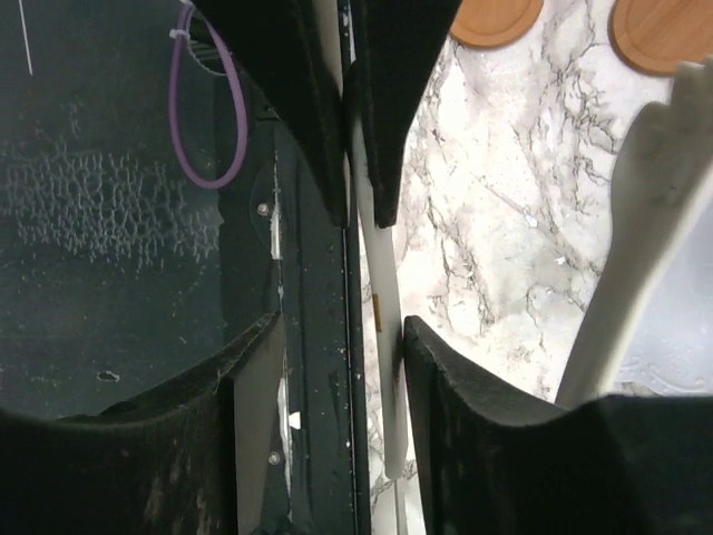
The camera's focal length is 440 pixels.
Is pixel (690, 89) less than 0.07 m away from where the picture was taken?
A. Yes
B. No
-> B.
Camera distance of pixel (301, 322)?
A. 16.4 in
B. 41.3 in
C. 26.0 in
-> A.
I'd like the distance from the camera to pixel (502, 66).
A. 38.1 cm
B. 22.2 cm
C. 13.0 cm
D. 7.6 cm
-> A.
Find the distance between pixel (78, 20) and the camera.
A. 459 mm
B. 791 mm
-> A.
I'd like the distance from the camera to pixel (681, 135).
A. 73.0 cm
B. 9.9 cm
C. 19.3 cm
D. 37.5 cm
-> B.
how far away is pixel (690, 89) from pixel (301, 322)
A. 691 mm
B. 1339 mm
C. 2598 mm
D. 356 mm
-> D.
